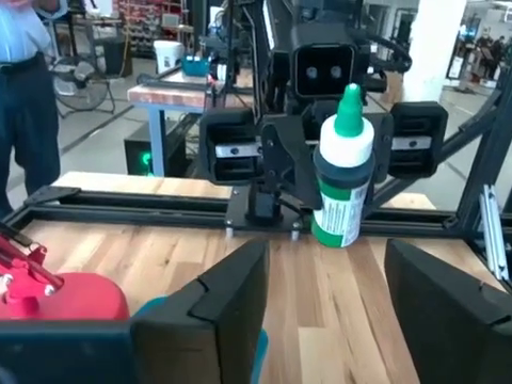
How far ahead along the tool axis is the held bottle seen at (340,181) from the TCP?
Approximately 75 millimeters
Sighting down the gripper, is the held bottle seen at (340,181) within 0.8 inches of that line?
Yes
